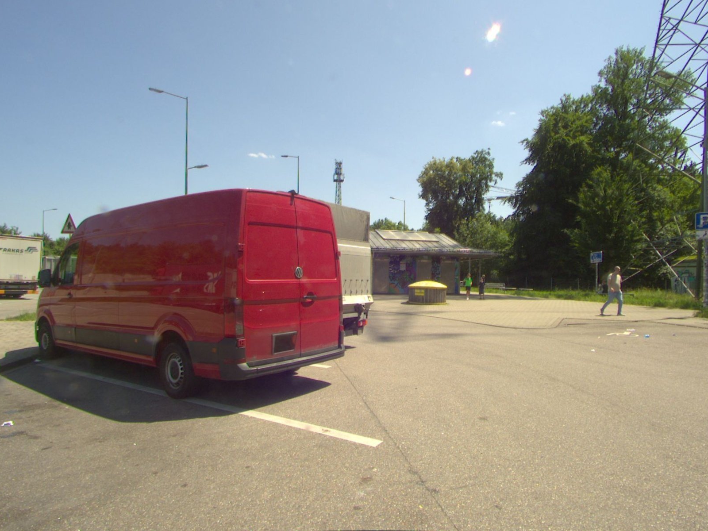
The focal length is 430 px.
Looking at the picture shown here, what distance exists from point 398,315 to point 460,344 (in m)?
7.08

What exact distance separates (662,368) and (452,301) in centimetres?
1625

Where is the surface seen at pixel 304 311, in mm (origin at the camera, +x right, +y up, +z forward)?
(-629, -571, 5599)

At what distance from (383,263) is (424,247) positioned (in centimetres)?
288

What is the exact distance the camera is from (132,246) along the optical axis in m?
6.42

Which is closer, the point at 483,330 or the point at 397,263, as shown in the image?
the point at 483,330

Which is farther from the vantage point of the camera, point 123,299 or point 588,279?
point 588,279

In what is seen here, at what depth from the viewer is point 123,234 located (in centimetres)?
666

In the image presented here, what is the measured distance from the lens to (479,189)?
6270 centimetres

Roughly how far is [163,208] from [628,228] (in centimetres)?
3277

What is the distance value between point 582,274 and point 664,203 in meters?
11.7

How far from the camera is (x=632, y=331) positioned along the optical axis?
11781 mm

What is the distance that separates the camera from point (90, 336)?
23.1 ft

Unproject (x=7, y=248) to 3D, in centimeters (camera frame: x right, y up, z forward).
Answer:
(-2195, 104, 2850)

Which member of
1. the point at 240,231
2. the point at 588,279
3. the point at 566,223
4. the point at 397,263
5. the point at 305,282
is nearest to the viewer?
the point at 240,231

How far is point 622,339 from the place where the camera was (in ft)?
33.8

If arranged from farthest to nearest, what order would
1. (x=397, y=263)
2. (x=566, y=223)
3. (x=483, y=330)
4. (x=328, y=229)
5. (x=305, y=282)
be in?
(x=566, y=223) > (x=397, y=263) > (x=483, y=330) > (x=328, y=229) > (x=305, y=282)

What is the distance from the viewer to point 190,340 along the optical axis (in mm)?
5248

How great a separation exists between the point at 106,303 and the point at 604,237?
32.4 m

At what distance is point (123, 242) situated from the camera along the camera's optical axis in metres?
6.60

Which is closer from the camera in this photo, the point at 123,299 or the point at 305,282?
the point at 305,282

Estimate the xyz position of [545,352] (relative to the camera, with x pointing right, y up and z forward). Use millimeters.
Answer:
(3911, -1696, 8700)

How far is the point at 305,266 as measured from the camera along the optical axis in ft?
18.6
